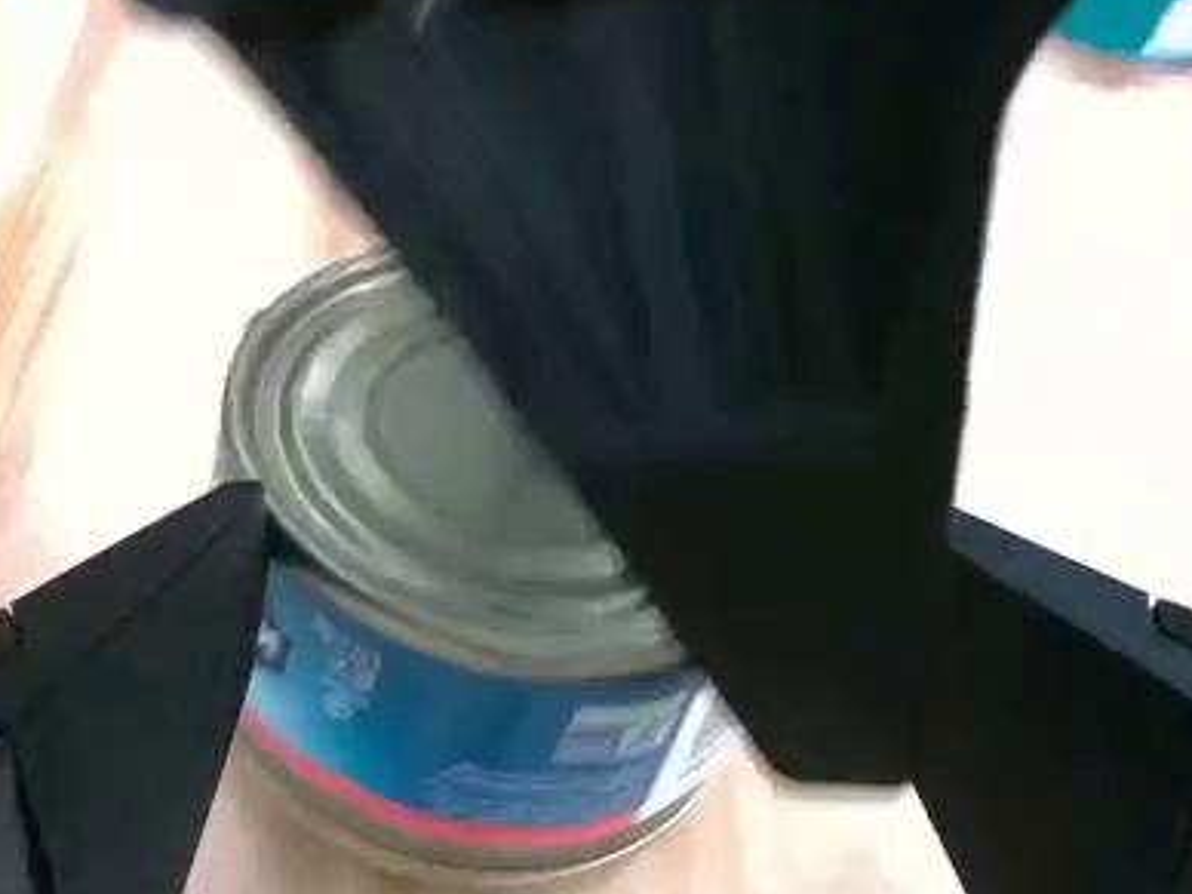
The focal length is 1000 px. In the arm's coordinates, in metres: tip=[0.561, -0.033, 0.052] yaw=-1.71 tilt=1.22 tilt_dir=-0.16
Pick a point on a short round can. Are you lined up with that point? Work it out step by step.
Short round can: at (456, 588)
Where the gripper would land, going straight down: (574, 531)
Offset right in the picture: about -0.013 m
Offset up in the picture: about -0.010 m
Picture right, in the arm's axes = (cos(yaw), sin(yaw)) = (cos(-1.71), sin(-1.71)) = (-0.139, -0.990)
Picture up, in the arm's axes = (-sin(yaw), cos(yaw)) = (0.990, -0.139)
Move = offset right * picture right + offset up * picture up = -0.013 * (-0.139, -0.990) + (-0.010) * (0.990, -0.139) = (-0.008, 0.014) m
Goal = tip + move = (0.561, -0.033) + (-0.008, 0.014) = (0.553, -0.019) m
Distance to move = sqrt((-0.008)^2 + 0.014^2) = 0.016 m
Lined up (within 0.02 m)? 0.016 < 0.02, so yes
